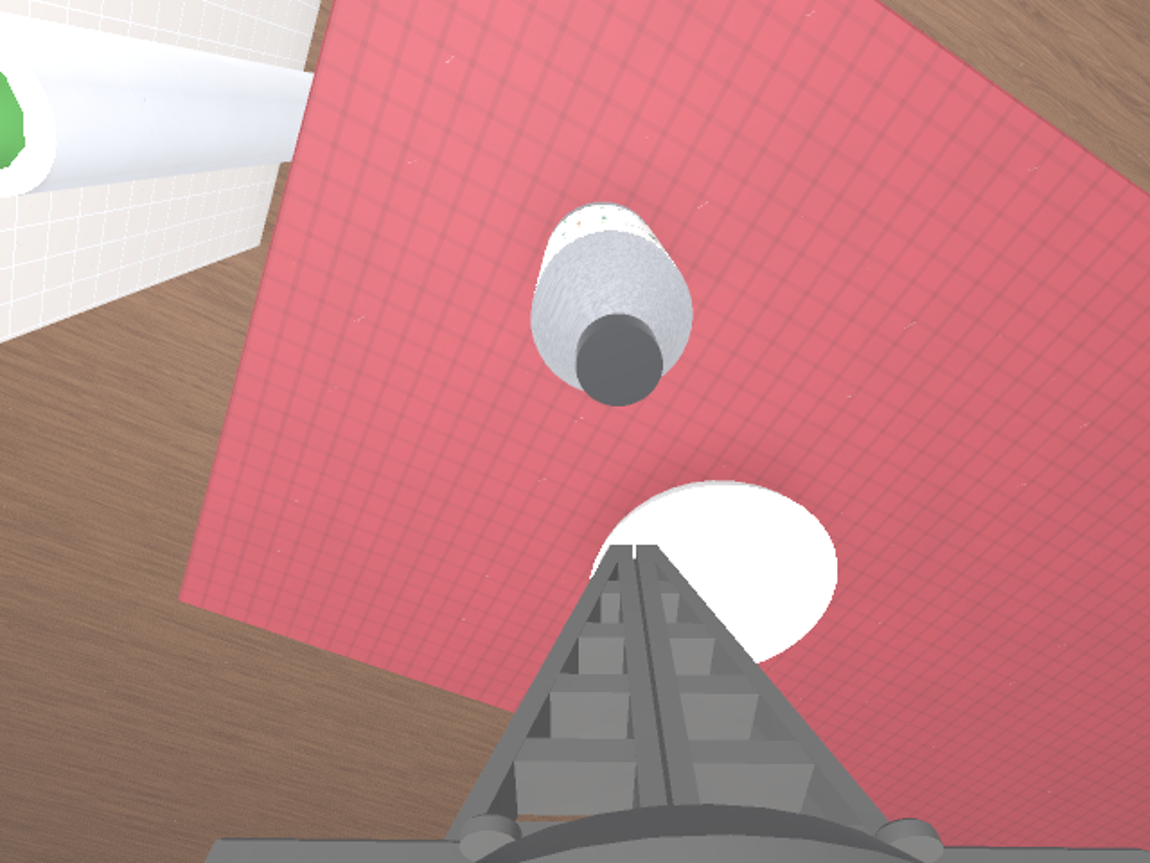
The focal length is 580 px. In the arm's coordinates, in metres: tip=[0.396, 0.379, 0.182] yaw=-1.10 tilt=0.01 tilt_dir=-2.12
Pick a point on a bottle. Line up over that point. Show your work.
Bottle: pixel (611, 292)
Going straight down, the gripper lands at: (607, 358)
Offset right in the picture ≈ 0.002 m
Offset up in the picture ≈ 0.016 m
Picture right, in the arm's axes = (cos(yaw), sin(yaw)) = (cos(-1.10), sin(-1.10)) = (0.454, -0.891)
Picture up, in the arm's axes = (-sin(yaw), cos(yaw)) = (0.891, 0.454)
Move = offset right × picture right + offset up × picture up = 0.002 × (0.454, -0.891) + 0.016 × (0.891, 0.454) = (0.015, 0.005) m
Target = tip + move = (0.396, 0.379) + (0.015, 0.005) = (0.411, 0.384) m
Length of the move = √(0.015² + 0.005²) = 0.016 m
Lined up before the move (within 0.02 m)? 0.016 < 0.02, so yes
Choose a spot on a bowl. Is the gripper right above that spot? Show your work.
Bowl: pixel (741, 558)
Going straight down, the gripper lands at: (607, 358)
Offset right in the picture ≈ 0.117 m
Offset up in the picture ≈ -0.229 m
Picture right, in the arm's axes = (cos(yaw), sin(yaw)) = (cos(-1.10), sin(-1.10)) = (0.454, -0.891)
Picture up, in the arm's axes = (-sin(yaw), cos(yaw)) = (0.891, 0.454)
Move = offset right × picture right + offset up × picture up = 0.117 × (0.454, -0.891) + (-0.229) × (0.891, 0.454) = (-0.151, -0.208) m
Target = tip + move = (0.396, 0.379) + (-0.151, -0.208) = (0.245, 0.171) m
Length of the move = √((-0.151)² + (-0.208)²) = 0.257 m
Lined up (within 0.02 m)? 0.257 ≥ 0.02, so no
